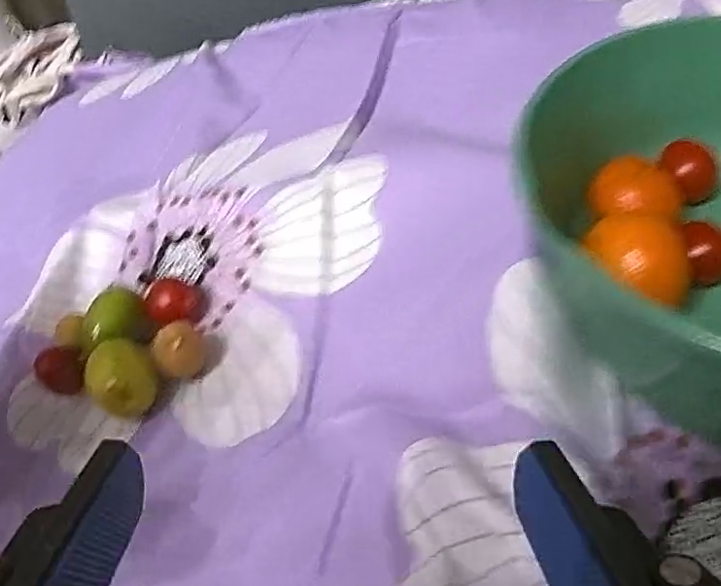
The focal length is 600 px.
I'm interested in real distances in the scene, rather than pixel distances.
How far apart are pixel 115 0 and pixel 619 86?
2.245ft

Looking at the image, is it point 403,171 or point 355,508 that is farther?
point 403,171

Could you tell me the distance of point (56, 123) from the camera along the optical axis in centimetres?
61.5

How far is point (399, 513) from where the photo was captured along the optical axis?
0.599 ft

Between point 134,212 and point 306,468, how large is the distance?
212mm

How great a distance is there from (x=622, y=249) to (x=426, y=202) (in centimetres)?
10.1

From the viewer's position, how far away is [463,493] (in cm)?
16.0

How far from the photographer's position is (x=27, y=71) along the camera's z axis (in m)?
0.740

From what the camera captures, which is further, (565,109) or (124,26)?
(124,26)

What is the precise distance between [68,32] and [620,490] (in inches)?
36.96

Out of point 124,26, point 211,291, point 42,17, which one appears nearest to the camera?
point 211,291

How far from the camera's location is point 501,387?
18.8 centimetres

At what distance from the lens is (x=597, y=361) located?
191 mm

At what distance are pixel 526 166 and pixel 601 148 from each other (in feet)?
0.276

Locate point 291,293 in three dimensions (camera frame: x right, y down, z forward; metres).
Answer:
(-0.034, 0.000, 0.292)

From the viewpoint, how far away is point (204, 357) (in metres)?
0.272

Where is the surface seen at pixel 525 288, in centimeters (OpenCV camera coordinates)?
(6.0, -0.2, 21.2)

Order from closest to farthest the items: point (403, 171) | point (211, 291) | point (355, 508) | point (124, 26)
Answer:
1. point (355, 508)
2. point (403, 171)
3. point (211, 291)
4. point (124, 26)

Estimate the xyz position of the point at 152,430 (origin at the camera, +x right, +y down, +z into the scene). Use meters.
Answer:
(-0.096, 0.064, 0.260)

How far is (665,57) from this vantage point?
0.238m

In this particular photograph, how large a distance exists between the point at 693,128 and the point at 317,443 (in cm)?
23.0

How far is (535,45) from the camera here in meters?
0.402

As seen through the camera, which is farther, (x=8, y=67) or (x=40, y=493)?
(x=8, y=67)
